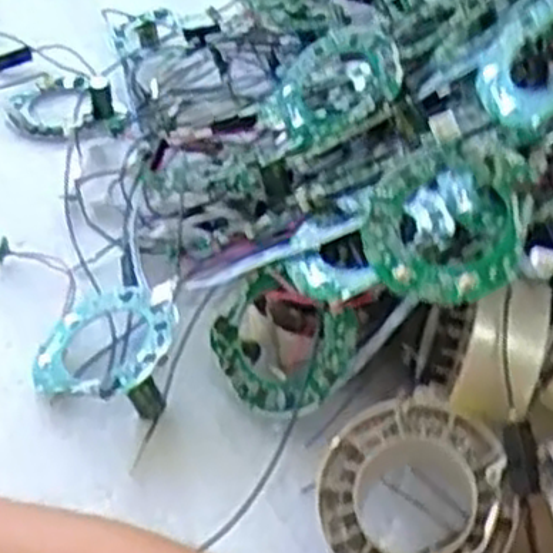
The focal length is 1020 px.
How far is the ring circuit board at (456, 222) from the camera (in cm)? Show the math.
Opposite edges: (363, 221), (530, 221)
Actual span ≈ 6.1 cm
Span in pixels = 530 - 363 = 167 px
Distance from the camera = focal length · actual span / span in pixels = 1020 · 6.1 / 167 = 37.3 cm
